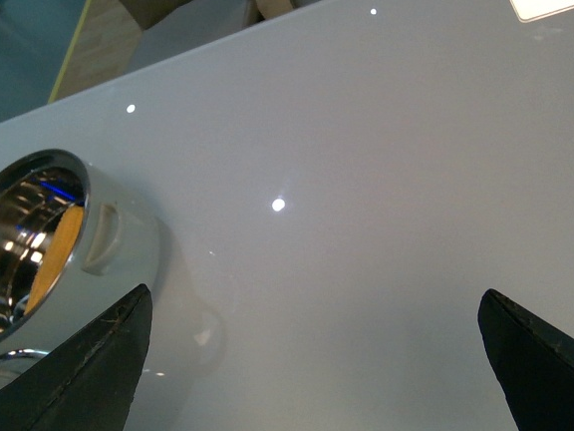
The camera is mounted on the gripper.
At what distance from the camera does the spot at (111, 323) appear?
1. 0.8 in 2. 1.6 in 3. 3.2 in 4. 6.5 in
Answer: 3
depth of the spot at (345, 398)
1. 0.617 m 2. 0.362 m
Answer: 2
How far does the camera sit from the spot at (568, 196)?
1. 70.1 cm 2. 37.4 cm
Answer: 2
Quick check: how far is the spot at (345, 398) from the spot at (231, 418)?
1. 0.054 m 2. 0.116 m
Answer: 2
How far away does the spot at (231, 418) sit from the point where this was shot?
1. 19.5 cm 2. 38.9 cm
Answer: 2
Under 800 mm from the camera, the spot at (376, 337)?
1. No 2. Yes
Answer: 2
